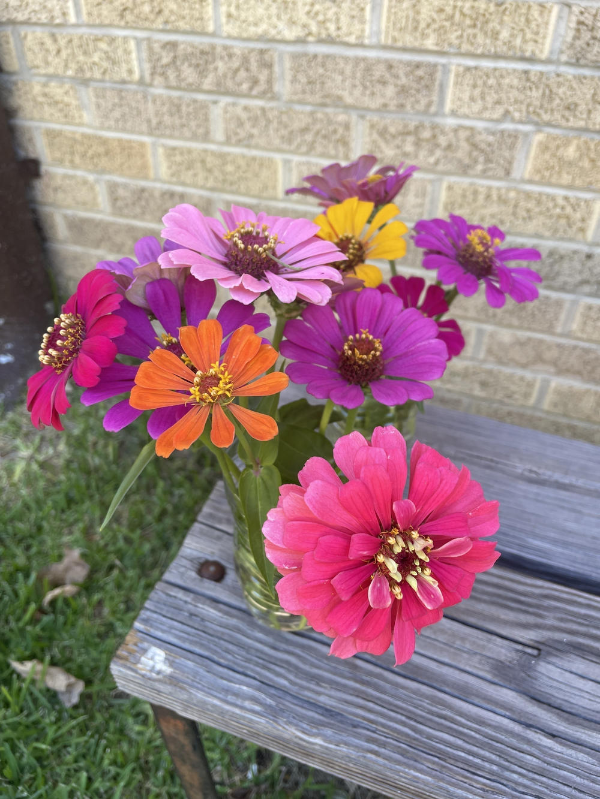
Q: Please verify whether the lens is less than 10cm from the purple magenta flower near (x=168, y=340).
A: no
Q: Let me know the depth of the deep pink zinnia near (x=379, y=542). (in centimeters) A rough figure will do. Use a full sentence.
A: From the lens, the deep pink zinnia near (x=379, y=542) is about 32cm away.
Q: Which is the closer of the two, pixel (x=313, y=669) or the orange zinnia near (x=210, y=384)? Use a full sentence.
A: When pixel (x=313, y=669) and the orange zinnia near (x=210, y=384) are compared by distance to the camera, the closer is the orange zinnia near (x=210, y=384).
